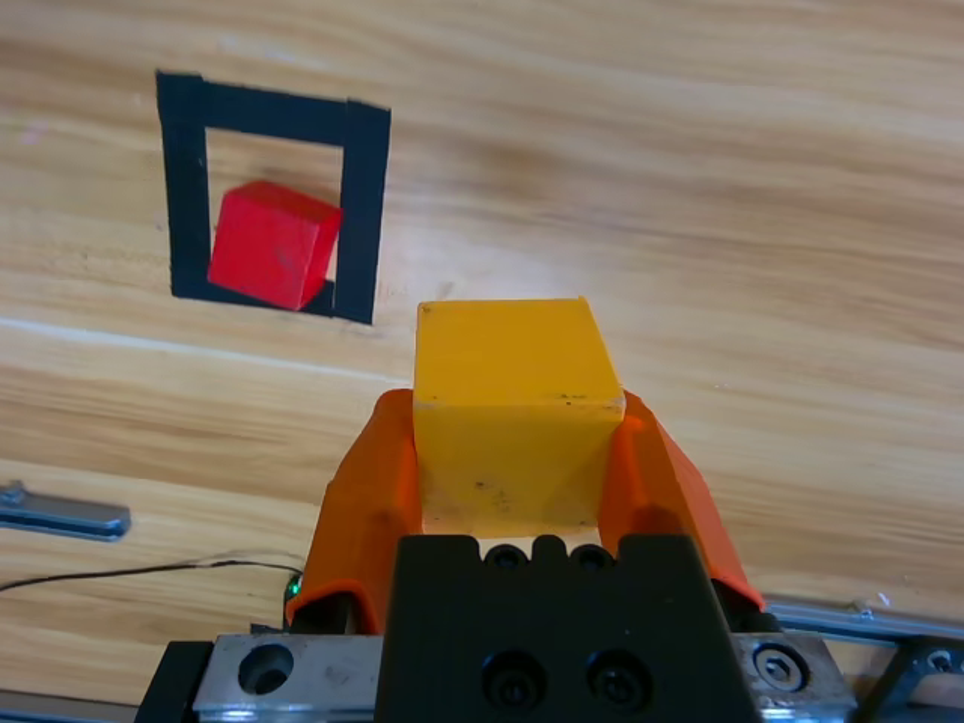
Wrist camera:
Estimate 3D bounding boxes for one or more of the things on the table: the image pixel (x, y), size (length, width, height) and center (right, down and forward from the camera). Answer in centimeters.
red cube: [274, 243], [4.4, 4.3, 4.0], [-8.9, -5.4, 26.4] cm

